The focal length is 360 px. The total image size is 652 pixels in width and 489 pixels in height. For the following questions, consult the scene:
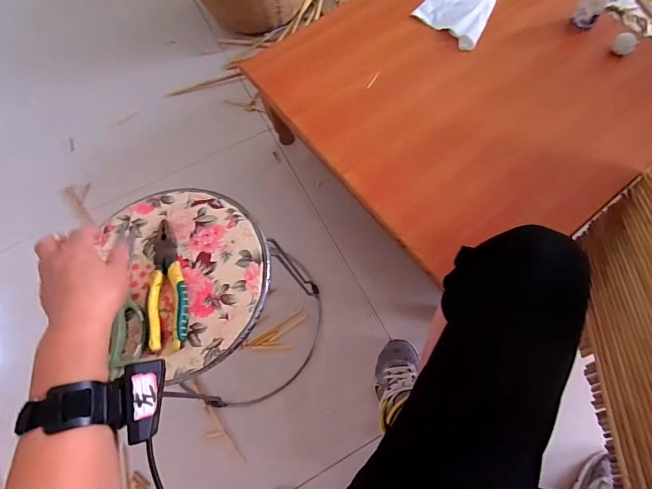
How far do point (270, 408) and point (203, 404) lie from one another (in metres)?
0.135

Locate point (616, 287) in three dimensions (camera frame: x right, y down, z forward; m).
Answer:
(0.492, 0.072, 0.554)

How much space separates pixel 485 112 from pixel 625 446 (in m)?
0.574

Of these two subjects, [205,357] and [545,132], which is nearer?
[205,357]

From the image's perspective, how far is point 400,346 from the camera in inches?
28.42

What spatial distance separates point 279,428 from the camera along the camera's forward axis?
74.8cm

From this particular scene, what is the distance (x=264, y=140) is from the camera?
995mm

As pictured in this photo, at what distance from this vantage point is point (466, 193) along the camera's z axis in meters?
0.598

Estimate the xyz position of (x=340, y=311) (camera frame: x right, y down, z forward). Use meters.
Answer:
(0.038, 0.156, 0.821)

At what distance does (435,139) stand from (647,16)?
93.4 cm

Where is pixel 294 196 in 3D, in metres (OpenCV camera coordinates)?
(-0.076, -0.121, 0.922)

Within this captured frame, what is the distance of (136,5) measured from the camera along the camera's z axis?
4.181ft

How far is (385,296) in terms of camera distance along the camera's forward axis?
965mm

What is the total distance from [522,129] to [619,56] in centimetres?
27.3

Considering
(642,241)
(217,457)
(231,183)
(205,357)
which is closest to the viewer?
(205,357)

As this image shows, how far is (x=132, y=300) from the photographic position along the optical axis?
0.521m

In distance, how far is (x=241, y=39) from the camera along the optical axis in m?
1.142

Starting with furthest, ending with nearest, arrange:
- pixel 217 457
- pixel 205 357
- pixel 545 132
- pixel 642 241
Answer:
pixel 217 457 → pixel 545 132 → pixel 642 241 → pixel 205 357

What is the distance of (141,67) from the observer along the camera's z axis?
3.767 feet

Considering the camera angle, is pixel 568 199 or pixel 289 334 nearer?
pixel 568 199

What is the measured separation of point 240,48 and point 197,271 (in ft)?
2.882

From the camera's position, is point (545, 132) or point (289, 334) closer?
point (545, 132)

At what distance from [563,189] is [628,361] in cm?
28.6
